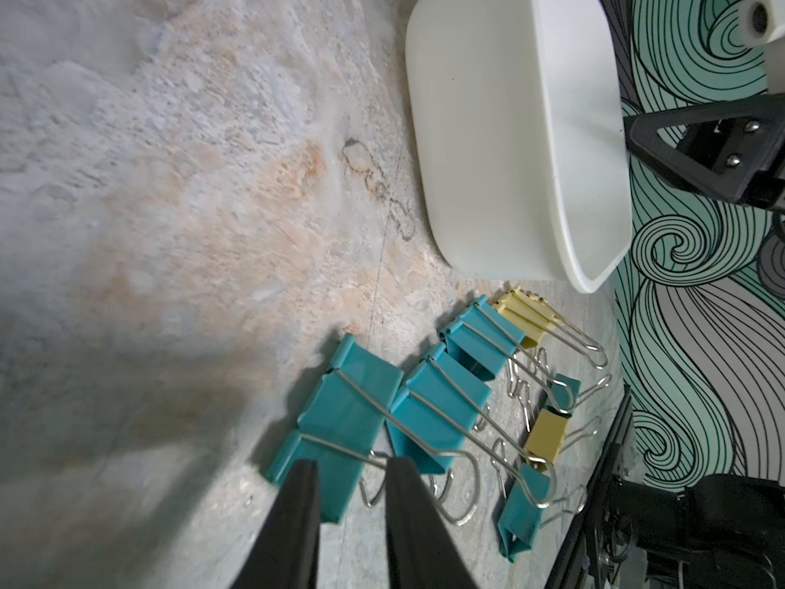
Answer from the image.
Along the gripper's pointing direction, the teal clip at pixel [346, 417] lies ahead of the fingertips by 24 millimeters.
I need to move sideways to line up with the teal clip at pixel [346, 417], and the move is 2 millimeters to the left.
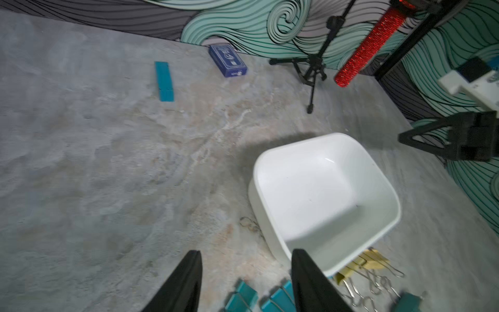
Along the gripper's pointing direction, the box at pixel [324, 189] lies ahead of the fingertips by 213 millimeters.
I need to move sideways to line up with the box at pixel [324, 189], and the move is 150 millimeters to the right.
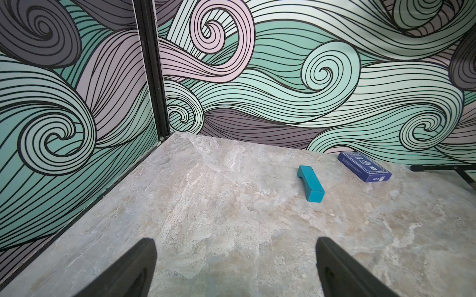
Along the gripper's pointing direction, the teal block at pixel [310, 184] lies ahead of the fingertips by 185 millimeters.
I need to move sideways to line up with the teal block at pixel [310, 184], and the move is 139 millimeters to the right.
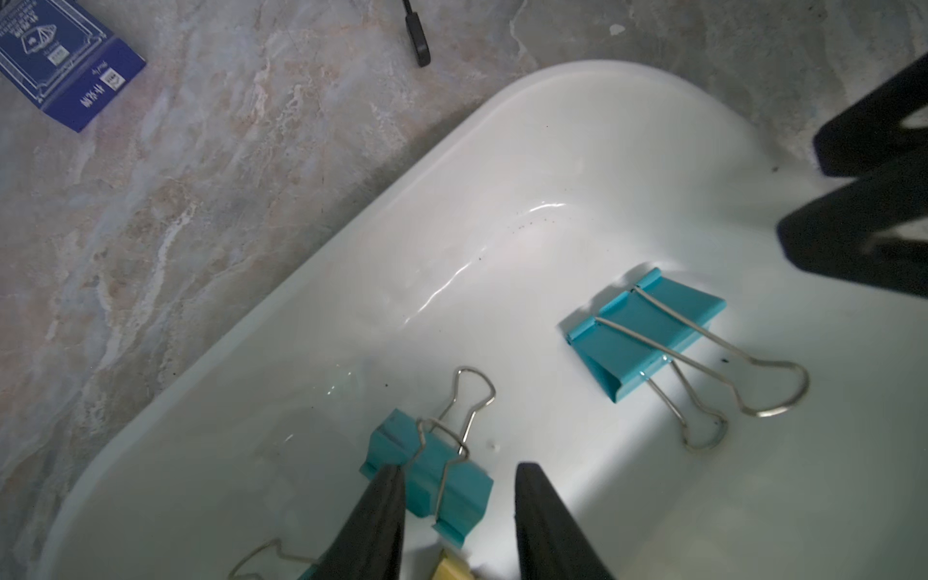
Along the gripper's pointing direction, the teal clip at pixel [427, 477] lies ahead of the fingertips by 22 millimeters.
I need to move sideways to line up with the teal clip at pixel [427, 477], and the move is 12 millimeters to the left.
